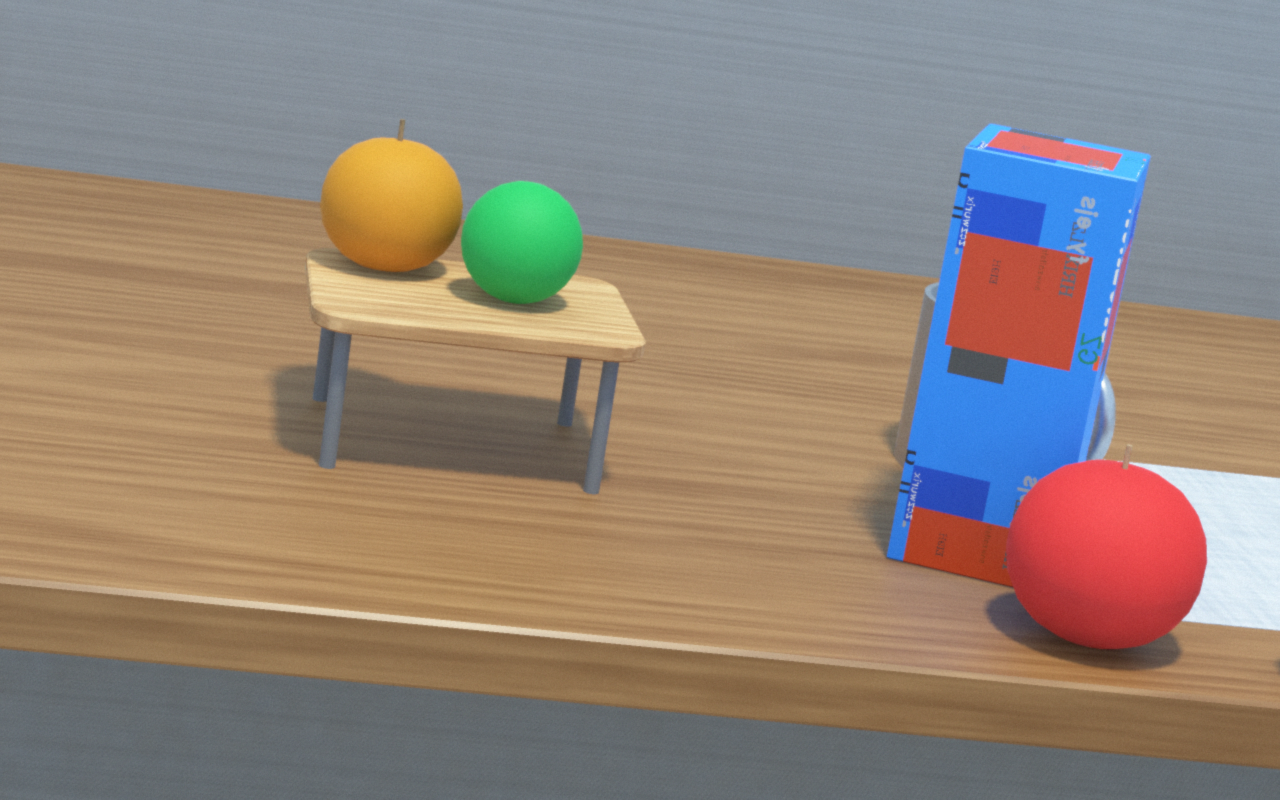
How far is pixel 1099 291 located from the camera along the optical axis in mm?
1093

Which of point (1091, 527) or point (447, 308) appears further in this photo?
point (447, 308)

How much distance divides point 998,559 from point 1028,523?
0.251ft

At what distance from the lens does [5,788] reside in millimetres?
1754

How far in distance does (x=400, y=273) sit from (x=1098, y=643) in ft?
1.23

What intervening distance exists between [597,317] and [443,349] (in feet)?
0.66

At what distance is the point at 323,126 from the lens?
5.394 ft

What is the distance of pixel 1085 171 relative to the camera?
3.552 feet

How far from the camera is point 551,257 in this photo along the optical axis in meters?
1.16

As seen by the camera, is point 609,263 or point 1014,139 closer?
point 1014,139

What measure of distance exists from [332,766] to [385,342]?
511 mm

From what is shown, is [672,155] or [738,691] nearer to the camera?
[738,691]

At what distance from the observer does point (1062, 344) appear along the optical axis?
1.10 metres

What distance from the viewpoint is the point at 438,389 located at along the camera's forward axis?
1294 mm

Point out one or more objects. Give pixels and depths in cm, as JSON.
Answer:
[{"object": "ball", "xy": [521, 242], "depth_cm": 115.4}]

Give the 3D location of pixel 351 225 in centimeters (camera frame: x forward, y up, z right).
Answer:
(117.8, 8.1, -13.4)

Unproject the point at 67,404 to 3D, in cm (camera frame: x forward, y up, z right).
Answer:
(117.9, -0.2, -26.5)

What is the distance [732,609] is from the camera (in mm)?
1055
